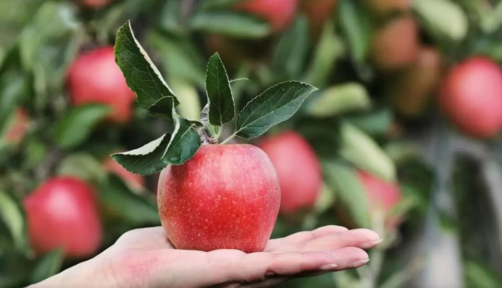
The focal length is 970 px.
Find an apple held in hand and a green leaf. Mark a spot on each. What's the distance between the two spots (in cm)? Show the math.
Apple held in hand: pixel (220, 199), depth: about 60.3 cm
Green leaf: pixel (143, 74), depth: about 58.0 cm
Gap in the image plane: about 8.9 cm
Depth gap = 60.3 - 58.0 = 2.3 cm
Straight-line distance = sqrt(gap in the image plane^2 + depth gap^2) = sqrt(8.9^2 + 2.3^2) = 9.2 cm
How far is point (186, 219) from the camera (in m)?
0.608
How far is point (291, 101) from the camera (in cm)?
59.0
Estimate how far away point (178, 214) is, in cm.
61.2
